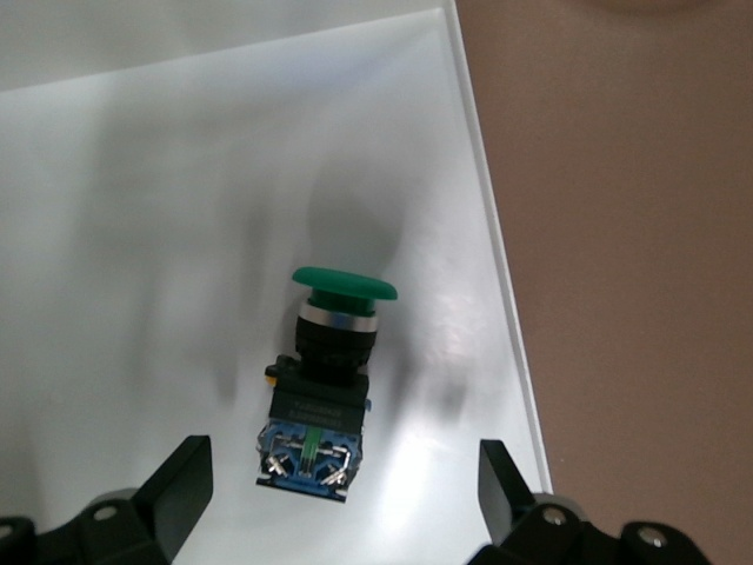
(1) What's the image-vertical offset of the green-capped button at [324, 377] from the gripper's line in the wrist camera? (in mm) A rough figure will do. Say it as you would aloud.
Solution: up: twenty-four millimetres
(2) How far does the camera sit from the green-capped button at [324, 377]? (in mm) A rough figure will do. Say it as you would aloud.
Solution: one hundred sixty-nine millimetres
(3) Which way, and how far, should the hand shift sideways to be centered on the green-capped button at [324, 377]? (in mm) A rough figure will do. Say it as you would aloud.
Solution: left: ten millimetres
